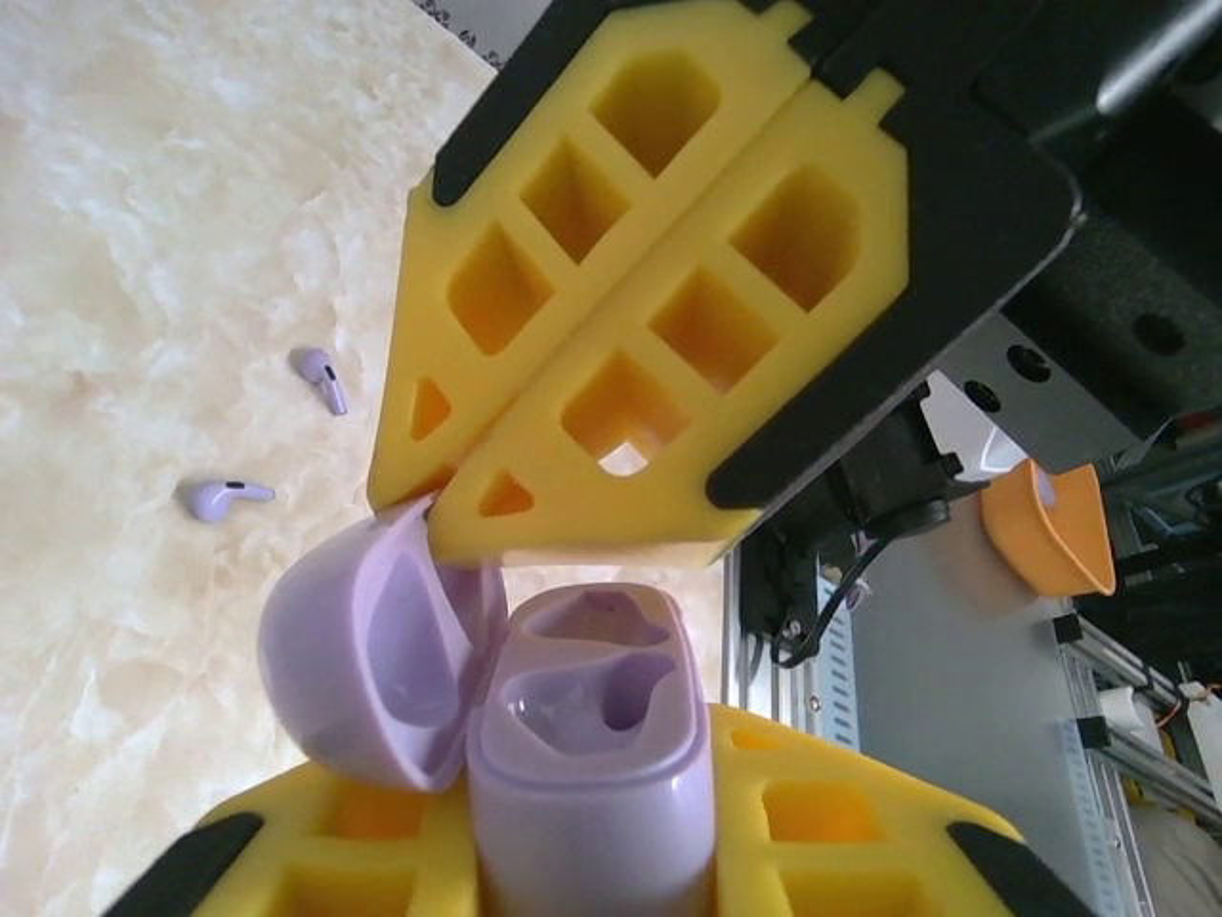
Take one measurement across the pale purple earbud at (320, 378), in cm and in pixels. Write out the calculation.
Actual span ≈ 3.4 cm
Opposite edges: (306, 350), (339, 415)
Span in the image = √((339 − 306)² + (415 − 350)²) = 73 px
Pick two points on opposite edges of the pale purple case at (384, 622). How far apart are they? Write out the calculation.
Actual span ≈ 2.8 cm
Opposite edges: (336, 772), (423, 501)
Span in the image = √((423 − 336)² + (772 − 501)²) = 285 px
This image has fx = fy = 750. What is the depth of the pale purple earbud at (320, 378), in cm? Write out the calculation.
Depth = focal length × actual span / span in the image = 750 × 3.4 / 73 = 34.9 cm
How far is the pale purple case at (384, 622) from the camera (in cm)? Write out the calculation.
Depth = focal length × actual span / span in the image = 750 × 2.8 / 285 = 7.4 cm
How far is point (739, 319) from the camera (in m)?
0.072
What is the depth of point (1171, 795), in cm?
79.7
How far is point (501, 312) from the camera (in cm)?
8.9
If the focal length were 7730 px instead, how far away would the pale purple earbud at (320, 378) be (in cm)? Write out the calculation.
Depth = focal length × actual span / span in the image = 7730 × 3.4 / 73 = 360.0 cm
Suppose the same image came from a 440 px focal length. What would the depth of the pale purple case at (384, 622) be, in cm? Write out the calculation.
Depth = focal length × actual span / span in the image = 440 × 2.8 / 285 = 4.3 cm
